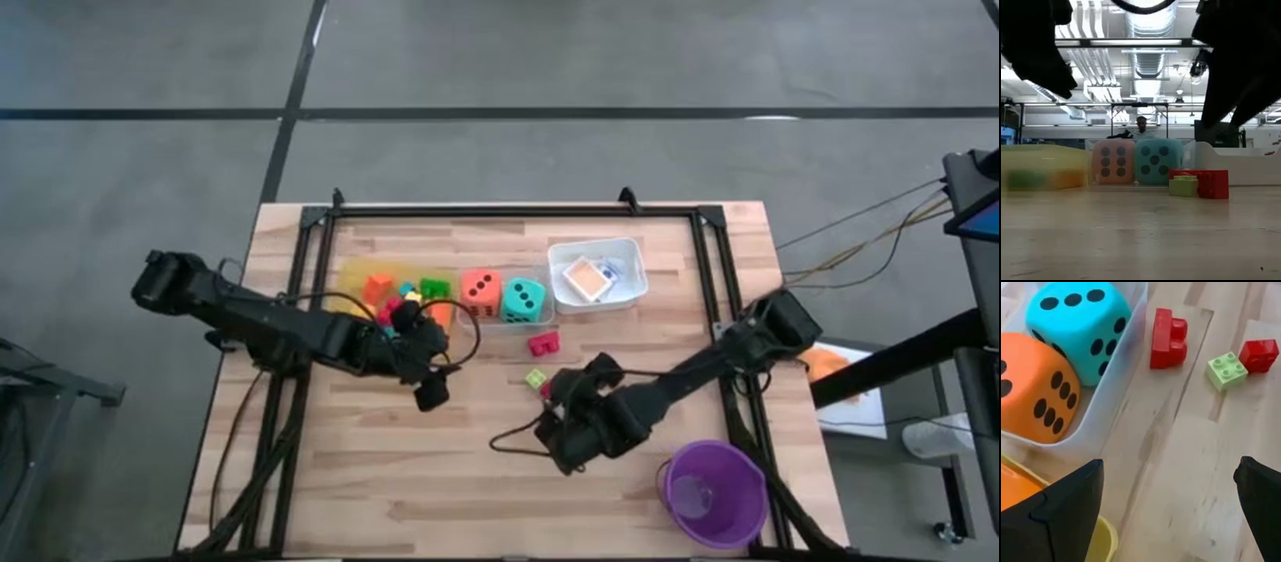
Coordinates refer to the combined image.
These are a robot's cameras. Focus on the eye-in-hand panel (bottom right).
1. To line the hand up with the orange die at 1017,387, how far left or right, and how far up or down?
left by 0.110 m / up by 0.016 m
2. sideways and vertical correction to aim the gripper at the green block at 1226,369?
right by 0.074 m / up by 0.019 m
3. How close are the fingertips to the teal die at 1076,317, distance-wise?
0.173 m
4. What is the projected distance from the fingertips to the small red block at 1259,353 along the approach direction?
0.172 m
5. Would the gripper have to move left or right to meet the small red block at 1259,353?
right
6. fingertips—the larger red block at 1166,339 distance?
0.200 m
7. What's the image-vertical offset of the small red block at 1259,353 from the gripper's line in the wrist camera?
up by 0.035 m
